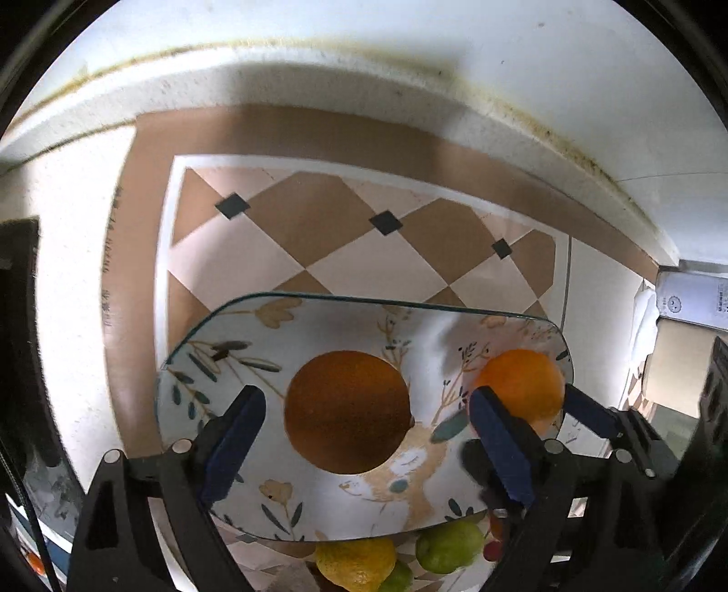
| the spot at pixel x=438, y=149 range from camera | 15 centimeters. |
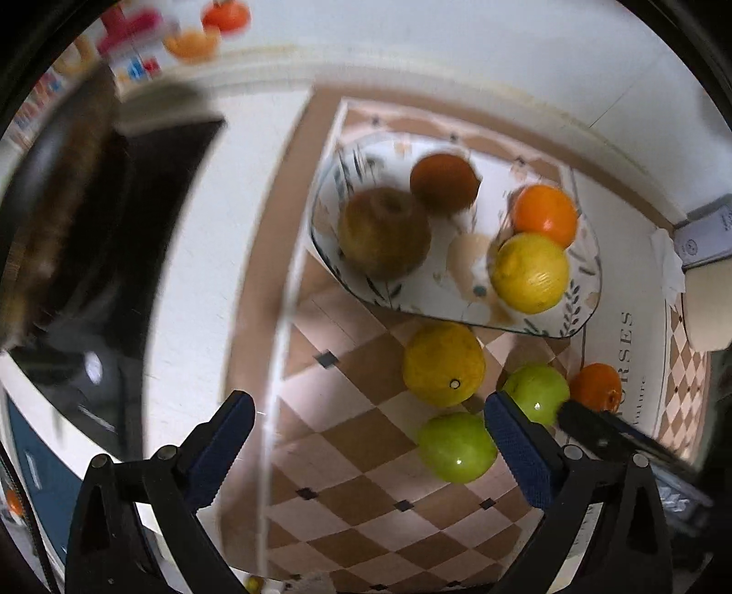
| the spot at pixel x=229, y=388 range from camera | 21 centimeters. |
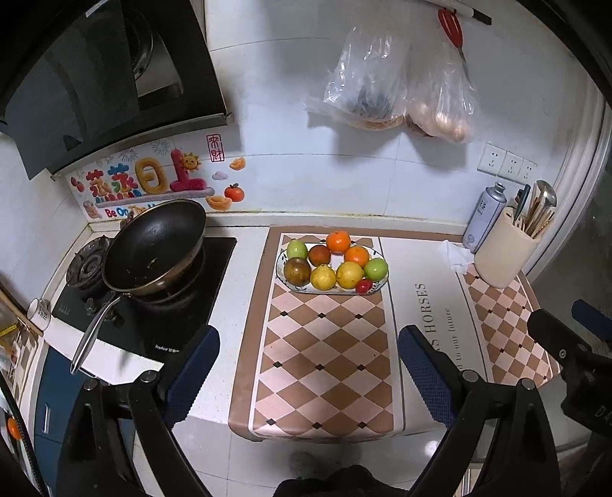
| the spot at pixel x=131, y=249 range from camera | 53 centimeters. |
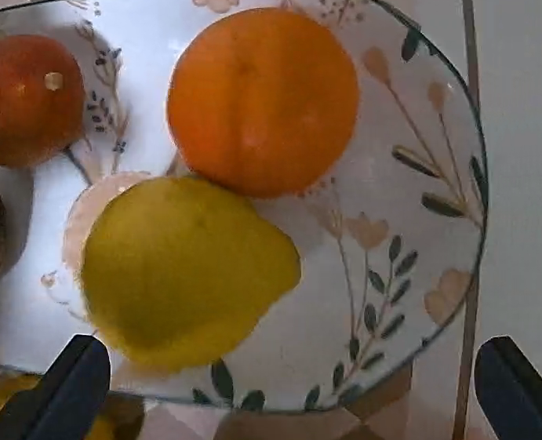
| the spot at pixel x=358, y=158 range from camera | 18 centimeters. |
